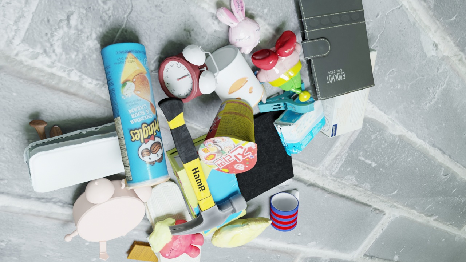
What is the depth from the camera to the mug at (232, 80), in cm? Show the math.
Opposite edges: (216, 50), (254, 107)
True span across the line of sight ≈ 13.2 cm
Span in the image = √((254 − 216)² + (107 − 50)²) = 69 px
Focal length ≈ 330 px
Depth = focal length × true span ÷ span in the image = 330 × 13.2 ÷ 69 = 63.1 cm
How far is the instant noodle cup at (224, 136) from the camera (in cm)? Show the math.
Opposite edges: (229, 99), (229, 173)
True span across the line of sight ≈ 13.5 cm
Span in the image = 173 − 99 = 74 px
Depth = focal length × true span ÷ span in the image = 330 × 13.5 ÷ 74 = 60.2 cm
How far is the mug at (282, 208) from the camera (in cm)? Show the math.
Opposite edges: (284, 191), (284, 231)
True span across the line of sight ≈ 11.1 cm
Span in the image = 231 − 191 = 40 px
Depth = focal length × true span ÷ span in the image = 330 × 11.1 ÷ 40 = 91.6 cm
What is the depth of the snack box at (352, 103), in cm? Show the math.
Opposite edges: (370, 48), (353, 131)
True span across the line of sight ≈ 20.3 cm
Span in the image = √((370 − 353)² + (131 − 48)²) = 85 px
Depth = focal length × true span ÷ span in the image = 330 × 20.3 ÷ 85 = 78.8 cm
